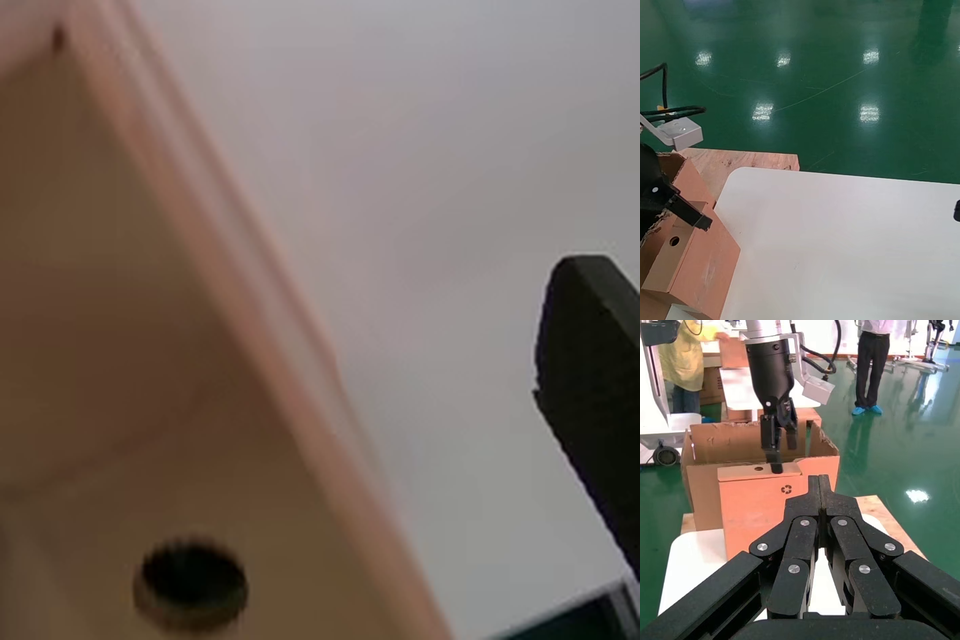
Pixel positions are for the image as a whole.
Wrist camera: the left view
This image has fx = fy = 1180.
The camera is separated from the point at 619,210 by 296 mm.
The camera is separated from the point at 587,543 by 336 mm.
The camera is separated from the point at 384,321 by 295 mm.
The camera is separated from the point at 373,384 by 301 mm.
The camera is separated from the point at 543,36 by 275 mm.
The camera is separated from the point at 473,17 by 270 mm.
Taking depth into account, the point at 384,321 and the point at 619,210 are 61 mm apart.
